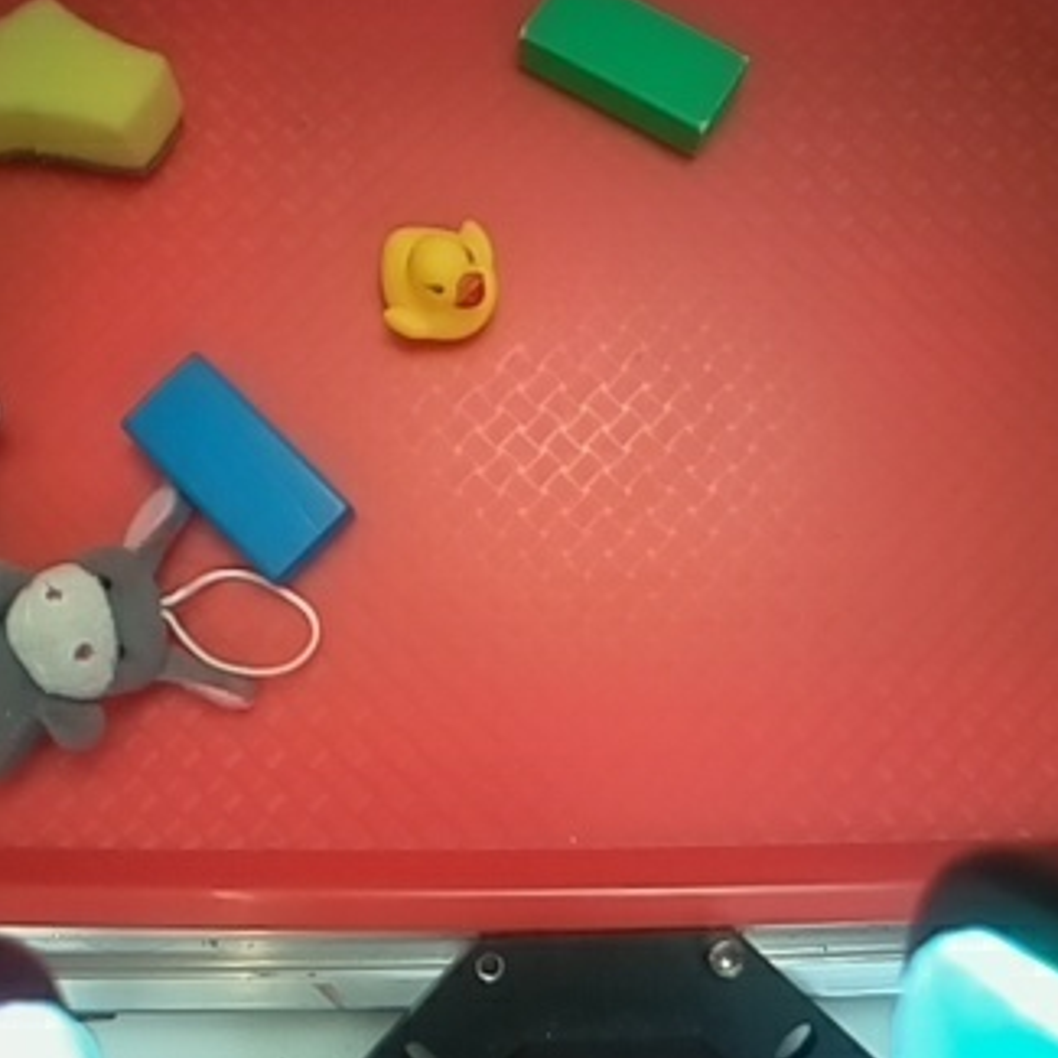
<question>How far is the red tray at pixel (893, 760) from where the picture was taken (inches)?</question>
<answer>11.1 inches</answer>
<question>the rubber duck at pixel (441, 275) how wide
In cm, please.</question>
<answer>3.0 centimeters</answer>
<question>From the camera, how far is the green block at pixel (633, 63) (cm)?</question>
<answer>29.3 centimeters</answer>
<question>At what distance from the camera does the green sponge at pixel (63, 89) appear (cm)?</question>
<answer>27.9 centimeters</answer>
